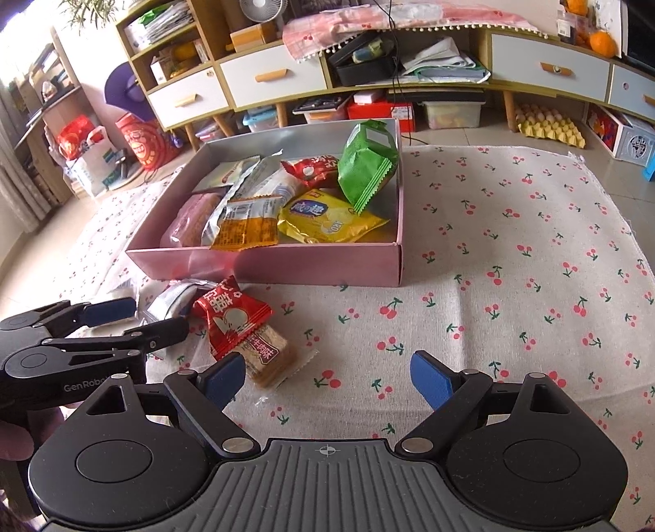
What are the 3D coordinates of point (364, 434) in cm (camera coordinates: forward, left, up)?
(16.1, -2.0, -8.8)

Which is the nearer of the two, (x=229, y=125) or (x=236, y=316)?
(x=236, y=316)

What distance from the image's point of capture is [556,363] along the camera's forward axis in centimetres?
15.3

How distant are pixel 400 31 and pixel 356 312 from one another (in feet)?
3.279

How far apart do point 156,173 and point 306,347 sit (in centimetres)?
144.0

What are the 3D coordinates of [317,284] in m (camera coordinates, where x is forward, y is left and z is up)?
(0.232, 0.008, -0.002)

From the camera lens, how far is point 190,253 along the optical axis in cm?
22.5

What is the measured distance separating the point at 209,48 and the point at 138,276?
3.169ft

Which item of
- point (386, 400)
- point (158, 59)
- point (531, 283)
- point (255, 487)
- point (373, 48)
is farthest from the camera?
point (158, 59)

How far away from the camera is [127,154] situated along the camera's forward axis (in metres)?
1.318

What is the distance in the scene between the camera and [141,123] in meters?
1.107

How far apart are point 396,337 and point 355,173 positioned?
12.8cm

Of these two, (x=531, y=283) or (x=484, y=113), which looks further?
(x=484, y=113)

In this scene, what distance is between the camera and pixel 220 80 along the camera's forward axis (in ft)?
2.885

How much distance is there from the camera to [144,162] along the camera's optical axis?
126.9 cm

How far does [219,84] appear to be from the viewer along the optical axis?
0.894 meters

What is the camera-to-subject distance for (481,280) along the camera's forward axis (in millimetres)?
204

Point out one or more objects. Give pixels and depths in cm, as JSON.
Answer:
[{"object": "beef-flavour packet", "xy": [268, 356], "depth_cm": 18.3}]
